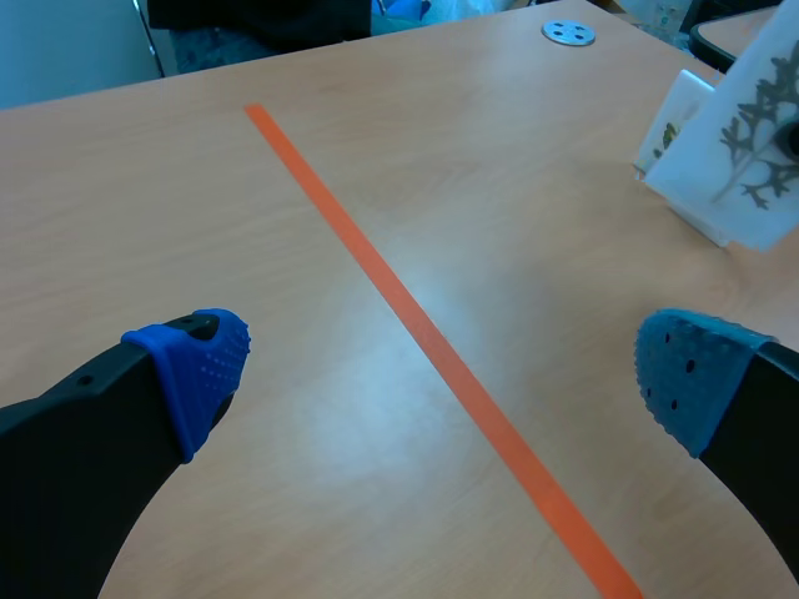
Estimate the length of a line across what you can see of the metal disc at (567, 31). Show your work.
Real size: about 6.8 cm
Endpoints: (542, 28), (595, 36)
Apparent size = sqrt((595 - 542)^2 + (36 - 28)^2) = 54 px
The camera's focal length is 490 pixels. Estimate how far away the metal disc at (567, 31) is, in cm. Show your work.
Distance from the camera = focal length * real size / apparent size = 490 * 6.8 / 54 = 61.7 cm
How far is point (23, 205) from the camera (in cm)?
38.5
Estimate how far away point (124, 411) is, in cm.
7.6
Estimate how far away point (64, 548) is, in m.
0.066
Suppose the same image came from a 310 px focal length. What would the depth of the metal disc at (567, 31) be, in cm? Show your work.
Distance from the camera = focal length * real size / apparent size = 310 * 6.8 / 54 = 39.0 cm
